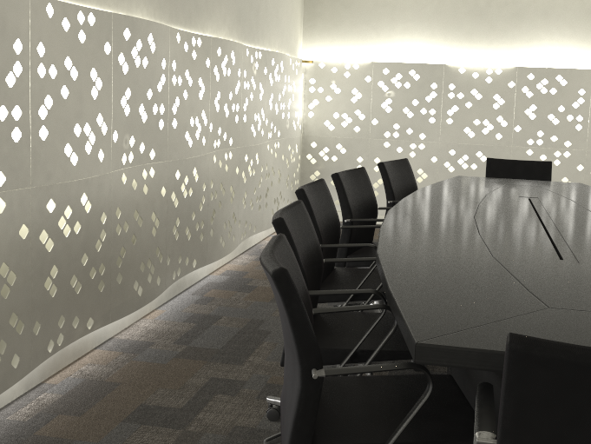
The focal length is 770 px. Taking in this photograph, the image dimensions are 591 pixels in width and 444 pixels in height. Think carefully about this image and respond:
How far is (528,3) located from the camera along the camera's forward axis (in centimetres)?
621

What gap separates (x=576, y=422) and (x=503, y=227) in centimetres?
168

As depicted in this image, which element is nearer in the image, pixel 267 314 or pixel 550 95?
pixel 267 314

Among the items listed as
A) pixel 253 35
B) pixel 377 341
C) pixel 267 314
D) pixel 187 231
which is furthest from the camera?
pixel 253 35

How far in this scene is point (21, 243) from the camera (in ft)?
8.71

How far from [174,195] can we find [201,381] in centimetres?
136

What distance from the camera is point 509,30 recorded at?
6.28 metres

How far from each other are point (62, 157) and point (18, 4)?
0.57m

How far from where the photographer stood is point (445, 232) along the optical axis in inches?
105

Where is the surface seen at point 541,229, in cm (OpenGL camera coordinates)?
(91, -3, -280)

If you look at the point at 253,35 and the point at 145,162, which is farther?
the point at 253,35

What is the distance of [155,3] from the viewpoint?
3.68 m

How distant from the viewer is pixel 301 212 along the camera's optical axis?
258 centimetres

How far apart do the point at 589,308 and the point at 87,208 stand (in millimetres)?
2126

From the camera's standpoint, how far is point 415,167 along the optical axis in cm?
650

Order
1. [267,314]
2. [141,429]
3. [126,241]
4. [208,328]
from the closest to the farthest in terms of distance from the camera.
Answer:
[141,429] → [126,241] → [208,328] → [267,314]

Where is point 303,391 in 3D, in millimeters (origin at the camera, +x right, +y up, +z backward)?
(17, -355, -1634)

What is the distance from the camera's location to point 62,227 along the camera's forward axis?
289 centimetres

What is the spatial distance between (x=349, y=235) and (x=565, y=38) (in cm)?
362

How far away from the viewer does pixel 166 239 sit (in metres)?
3.88

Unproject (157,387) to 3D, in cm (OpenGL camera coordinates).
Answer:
(-52, -62, -295)

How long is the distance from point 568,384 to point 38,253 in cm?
206

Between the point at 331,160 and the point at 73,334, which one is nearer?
the point at 73,334
